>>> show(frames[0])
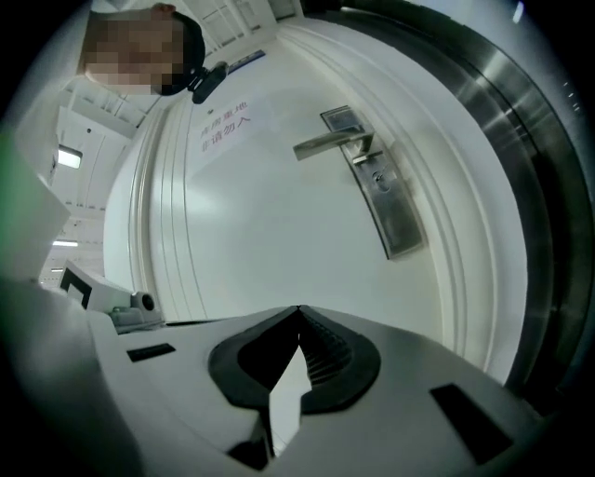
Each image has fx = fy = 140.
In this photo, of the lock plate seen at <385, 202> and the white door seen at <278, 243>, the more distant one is the white door.
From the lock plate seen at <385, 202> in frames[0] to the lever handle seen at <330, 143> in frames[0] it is 5.0 inches.
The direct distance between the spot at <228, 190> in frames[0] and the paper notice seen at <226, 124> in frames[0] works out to 9.3 inches.
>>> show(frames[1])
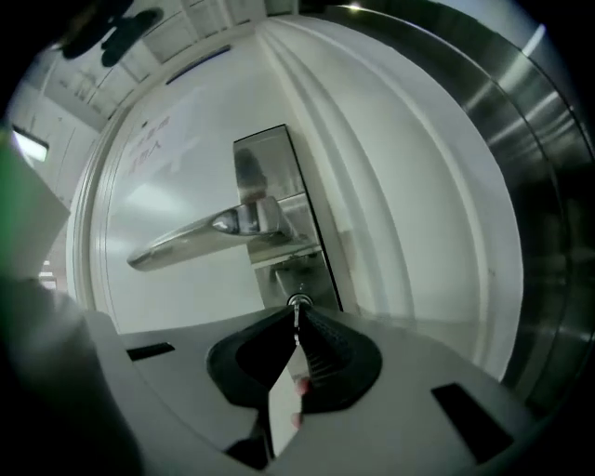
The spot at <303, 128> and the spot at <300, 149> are 1.2 inches apart.
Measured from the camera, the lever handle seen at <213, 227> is 2.6 inches away.
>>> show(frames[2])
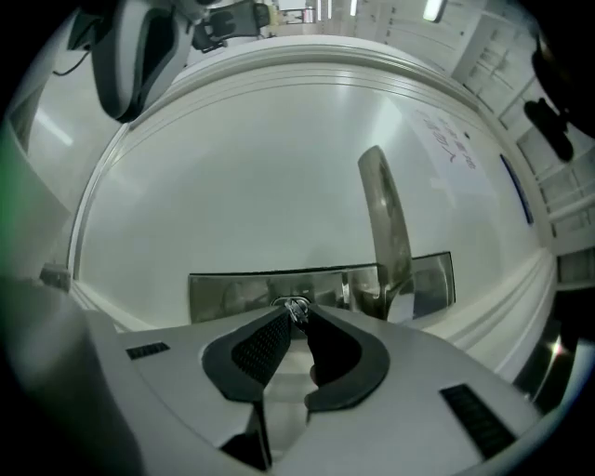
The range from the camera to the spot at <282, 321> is 3.7 inches.
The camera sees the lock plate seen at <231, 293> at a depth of 5.2 inches.
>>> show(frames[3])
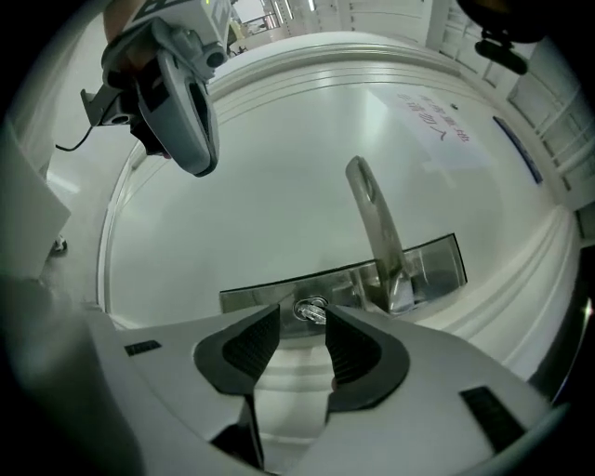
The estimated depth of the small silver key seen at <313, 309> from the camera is 5.6 inches.
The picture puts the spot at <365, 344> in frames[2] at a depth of 1.9 inches.
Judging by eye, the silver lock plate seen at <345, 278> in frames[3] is 5.7 inches from the camera.
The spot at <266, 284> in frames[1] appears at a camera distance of 4.7 inches.
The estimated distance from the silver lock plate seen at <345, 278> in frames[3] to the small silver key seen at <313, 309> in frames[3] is 1.9 inches.
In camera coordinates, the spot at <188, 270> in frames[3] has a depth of 8.0 inches.
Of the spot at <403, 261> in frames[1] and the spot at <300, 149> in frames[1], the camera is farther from the spot at <300, 149> in frames[1].
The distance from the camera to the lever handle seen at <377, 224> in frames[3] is 3.8 inches.
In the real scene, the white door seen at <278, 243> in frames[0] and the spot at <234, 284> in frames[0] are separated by 5.5 inches, point to point.
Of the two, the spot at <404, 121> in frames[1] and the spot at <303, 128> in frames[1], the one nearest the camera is the spot at <404, 121> in frames[1].
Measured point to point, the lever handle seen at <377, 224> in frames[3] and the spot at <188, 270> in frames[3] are 10.9 inches apart.
